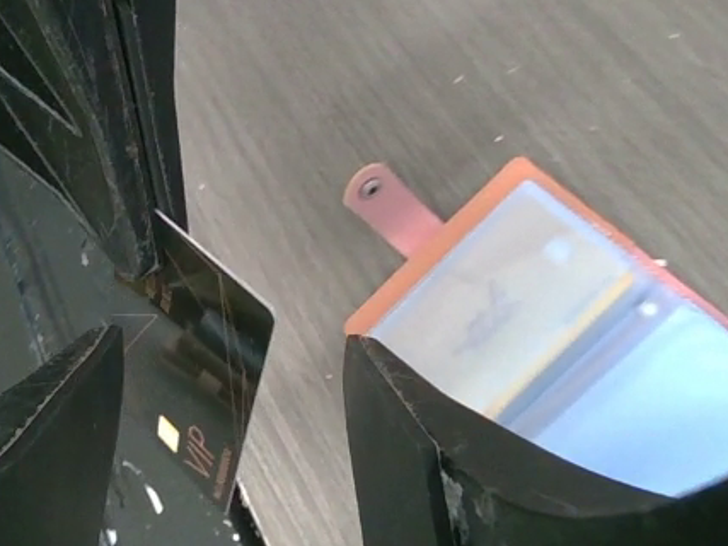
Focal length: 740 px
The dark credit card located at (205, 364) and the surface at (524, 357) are 0.158 m apart.
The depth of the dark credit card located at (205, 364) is 0.170 m.
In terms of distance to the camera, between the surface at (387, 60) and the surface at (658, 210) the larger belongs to the surface at (387, 60).
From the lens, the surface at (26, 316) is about 0.364 m away.
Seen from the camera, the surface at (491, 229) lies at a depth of 0.311 m.
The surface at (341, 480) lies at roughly 0.307 m from the camera.
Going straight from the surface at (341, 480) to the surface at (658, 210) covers 0.163 m.
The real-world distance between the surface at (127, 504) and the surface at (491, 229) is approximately 0.202 m.
